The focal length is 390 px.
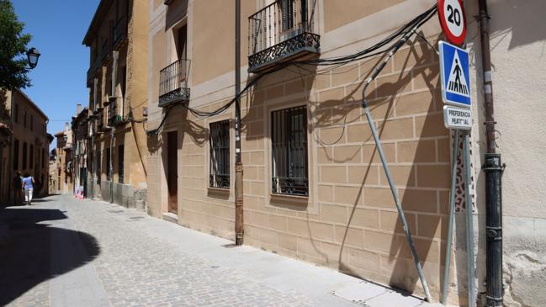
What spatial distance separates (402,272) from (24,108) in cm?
2997

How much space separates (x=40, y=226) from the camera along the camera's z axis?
1112 cm

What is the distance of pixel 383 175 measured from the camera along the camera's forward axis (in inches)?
193

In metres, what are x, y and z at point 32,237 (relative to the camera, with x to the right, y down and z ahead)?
(-5.64, 1.97, 9.21)

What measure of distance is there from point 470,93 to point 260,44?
4.18m

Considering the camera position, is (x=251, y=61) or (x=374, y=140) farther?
(x=251, y=61)

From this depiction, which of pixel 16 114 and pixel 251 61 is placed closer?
pixel 251 61

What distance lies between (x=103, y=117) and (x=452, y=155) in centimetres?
2006

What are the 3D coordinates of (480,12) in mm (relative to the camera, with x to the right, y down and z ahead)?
(2088, -1420, 3947)

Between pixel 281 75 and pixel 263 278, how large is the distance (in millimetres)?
3364

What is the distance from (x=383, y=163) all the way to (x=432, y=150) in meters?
0.55

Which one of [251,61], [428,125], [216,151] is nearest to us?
[428,125]

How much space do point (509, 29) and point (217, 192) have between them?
640cm

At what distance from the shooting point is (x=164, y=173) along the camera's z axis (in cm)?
1182

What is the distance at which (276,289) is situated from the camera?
491cm

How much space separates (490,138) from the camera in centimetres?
383

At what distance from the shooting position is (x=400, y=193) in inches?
185

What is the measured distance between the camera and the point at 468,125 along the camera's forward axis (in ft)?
12.4

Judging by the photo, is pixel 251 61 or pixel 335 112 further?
pixel 251 61

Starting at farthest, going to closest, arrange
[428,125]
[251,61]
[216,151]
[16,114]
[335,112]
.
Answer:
[16,114], [216,151], [251,61], [335,112], [428,125]

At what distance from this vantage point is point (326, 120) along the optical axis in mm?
5793

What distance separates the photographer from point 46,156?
41.7 meters

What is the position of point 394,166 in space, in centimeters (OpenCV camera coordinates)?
(148, 16, 478)
